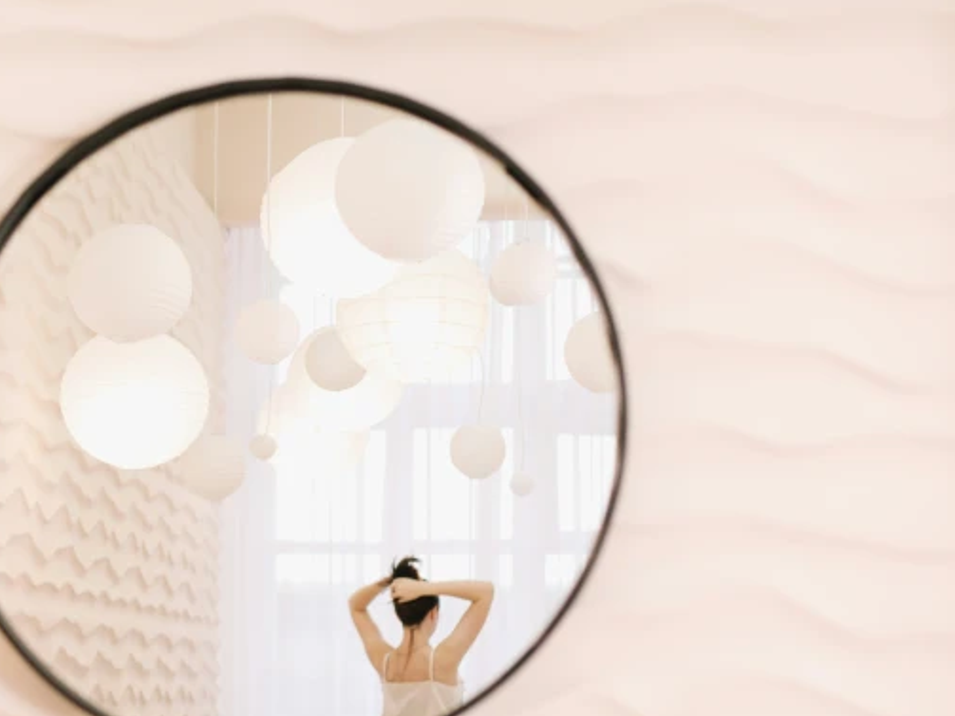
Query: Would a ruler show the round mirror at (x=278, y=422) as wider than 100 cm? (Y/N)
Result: N.
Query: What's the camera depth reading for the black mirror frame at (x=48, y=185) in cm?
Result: 187 cm.
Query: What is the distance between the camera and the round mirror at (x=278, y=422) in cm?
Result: 181 cm.
